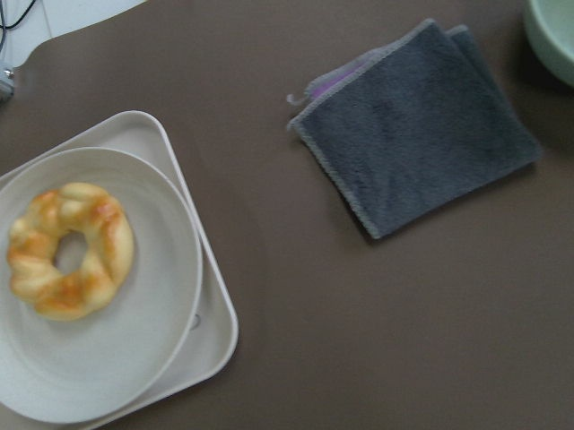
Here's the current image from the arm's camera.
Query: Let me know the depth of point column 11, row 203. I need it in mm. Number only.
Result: 360
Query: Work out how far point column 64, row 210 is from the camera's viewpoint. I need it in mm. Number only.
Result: 315
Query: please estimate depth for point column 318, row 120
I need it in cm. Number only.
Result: 30.6
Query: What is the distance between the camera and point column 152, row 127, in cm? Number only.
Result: 34.2
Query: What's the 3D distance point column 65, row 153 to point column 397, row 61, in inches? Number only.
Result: 10.9
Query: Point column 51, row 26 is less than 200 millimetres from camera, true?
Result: No.
